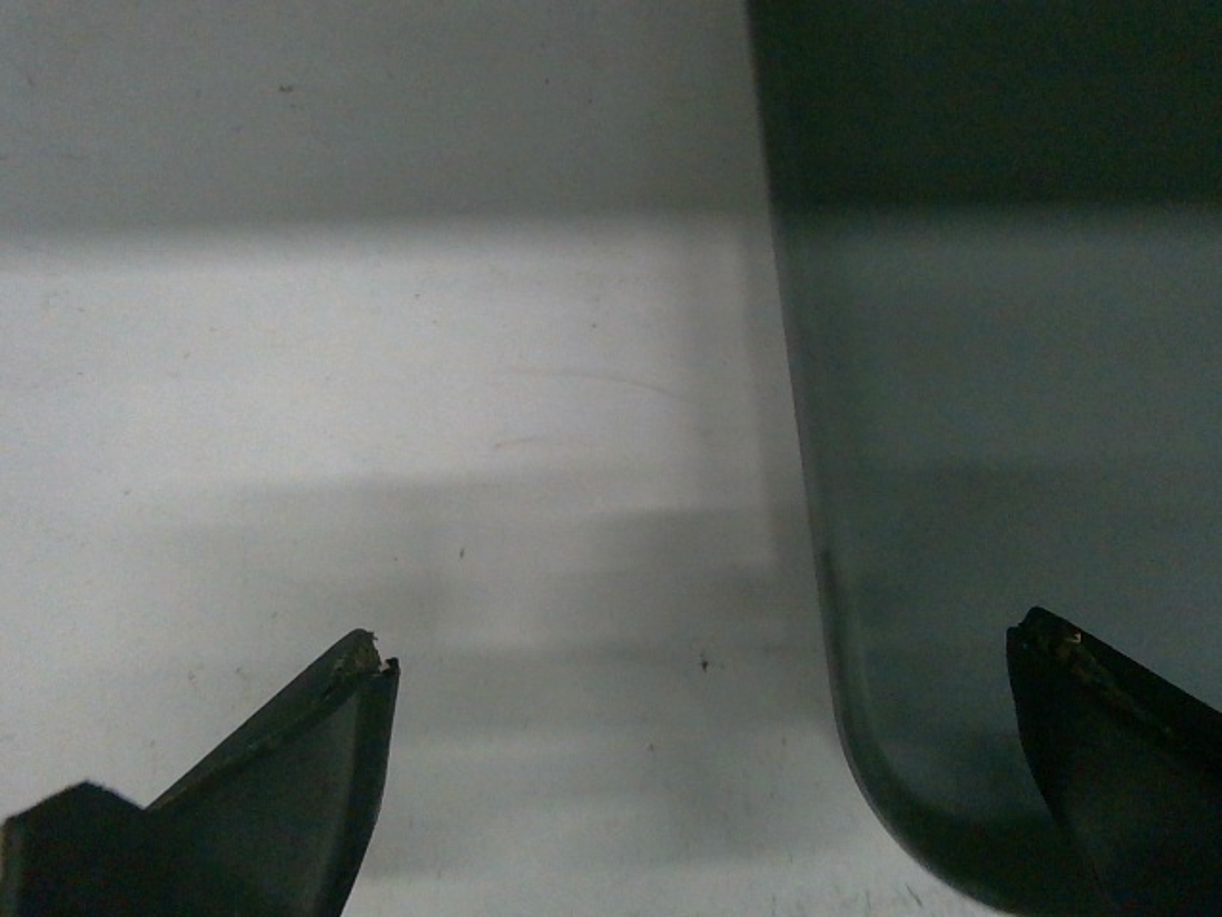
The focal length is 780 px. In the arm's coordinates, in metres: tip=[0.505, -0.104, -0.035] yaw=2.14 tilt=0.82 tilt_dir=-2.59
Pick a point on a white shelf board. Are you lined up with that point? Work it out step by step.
White shelf board: pixel (382, 478)
Where the gripper would land, going straight down: (679, 657)
Error right in the picture ≈ -0.053 m
Error up in the picture ≈ 0.034 m
Picture right, in the arm's axes = (cos(yaw), sin(yaw)) = (cos(2.14), sin(2.14)) = (-0.539, 0.842)
Picture up, in the arm's axes = (-sin(yaw), cos(yaw)) = (-0.842, -0.539)
Move = error right × picture right + error up × picture up = -0.053 × (-0.539, 0.842) + 0.034 × (-0.842, -0.539) = (0.000, -0.063) m
Target = tip + move = (0.505, -0.104) + (0.000, -0.063) = (0.505, -0.167) m
Length of the move = √(0.000² + (-0.063)²) = 0.063 m
Lined up (within 0.02 m)? 0.063 ≥ 0.02, so no
